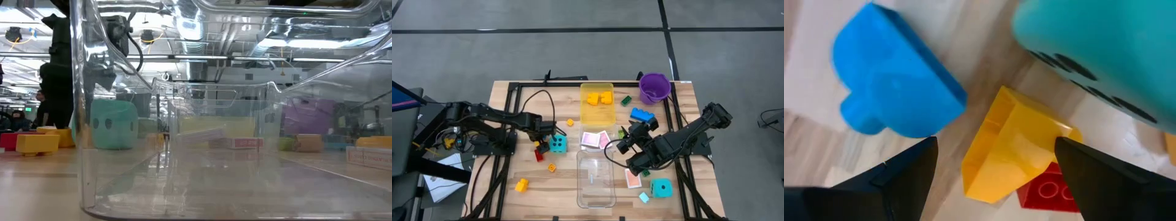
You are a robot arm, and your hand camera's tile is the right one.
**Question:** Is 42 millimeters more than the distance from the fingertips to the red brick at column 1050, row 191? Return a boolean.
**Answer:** false

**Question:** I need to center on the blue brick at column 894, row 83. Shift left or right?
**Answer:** left

